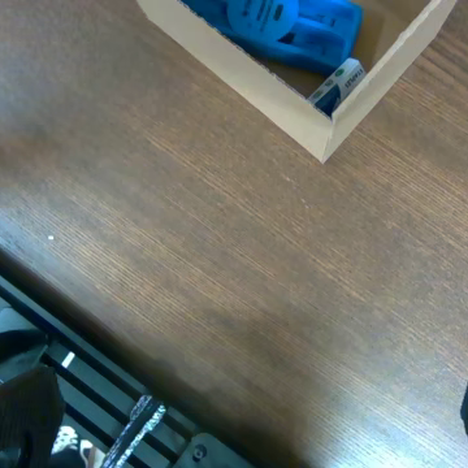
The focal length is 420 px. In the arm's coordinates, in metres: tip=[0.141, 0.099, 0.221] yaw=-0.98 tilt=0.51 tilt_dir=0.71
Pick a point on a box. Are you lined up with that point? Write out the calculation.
Box: pixel (390, 26)
Going straight down, the gripper lands at: (285, 300)
Error right in the image ≈ 0.083 m
Error up in the image ≈ 0.217 m
Image right, in the arm's axes = (cos(yaw), sin(yaw)) = (cos(-0.98), sin(-0.98)) = (0.557, -0.830)
Image up, in the arm's axes = (-sin(yaw), cos(yaw)) = (0.830, 0.557)
Move = error right × image right + error up × image up = 0.083 × (0.557, -0.830) + 0.217 × (0.830, 0.557) = (0.226, 0.052) m
Goal = tip + move = (0.141, 0.099) + (0.226, 0.052) = (0.367, 0.151) m
Length of the move = √(0.226² + 0.052²) = 0.232 m
Lined up (within 0.02 m)? 0.232 ≥ 0.02, so no
